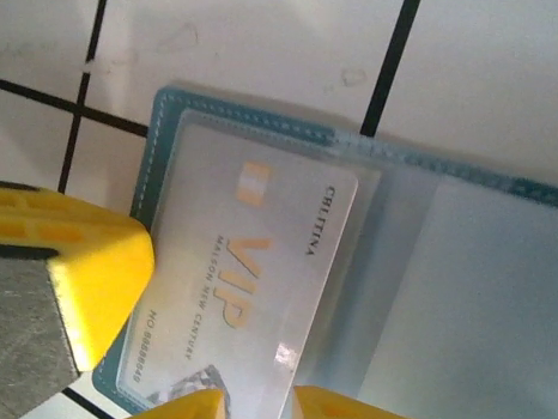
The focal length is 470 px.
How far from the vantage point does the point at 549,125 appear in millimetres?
108

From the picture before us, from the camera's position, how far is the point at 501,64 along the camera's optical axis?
0.112 m

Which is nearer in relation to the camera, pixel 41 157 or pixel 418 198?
pixel 418 198

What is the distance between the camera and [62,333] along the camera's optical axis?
0.110 metres

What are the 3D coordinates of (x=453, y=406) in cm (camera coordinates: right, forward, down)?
(4.0, 10.8, 4.5)

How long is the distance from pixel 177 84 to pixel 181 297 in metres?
0.065

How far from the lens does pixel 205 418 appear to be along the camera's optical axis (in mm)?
74

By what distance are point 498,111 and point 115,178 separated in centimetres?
11.4

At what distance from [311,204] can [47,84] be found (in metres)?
0.112

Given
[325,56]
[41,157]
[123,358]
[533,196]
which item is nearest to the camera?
[533,196]

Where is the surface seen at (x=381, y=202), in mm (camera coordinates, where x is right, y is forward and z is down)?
(24, 116, -1)

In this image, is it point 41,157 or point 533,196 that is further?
point 41,157

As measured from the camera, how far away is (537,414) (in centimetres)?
10.1

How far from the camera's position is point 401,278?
0.370 feet

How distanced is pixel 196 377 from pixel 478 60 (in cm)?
11.0

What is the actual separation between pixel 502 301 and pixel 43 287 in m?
0.102

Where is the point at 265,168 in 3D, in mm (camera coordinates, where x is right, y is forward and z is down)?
(-4, 128, -11)

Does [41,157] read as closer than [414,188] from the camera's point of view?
No

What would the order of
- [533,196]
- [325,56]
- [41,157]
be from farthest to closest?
[41,157], [325,56], [533,196]

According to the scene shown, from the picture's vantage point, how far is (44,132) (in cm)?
16.9

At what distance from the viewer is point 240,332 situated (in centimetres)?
12.8

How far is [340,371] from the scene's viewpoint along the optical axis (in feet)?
0.387

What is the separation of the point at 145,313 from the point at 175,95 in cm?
6.8
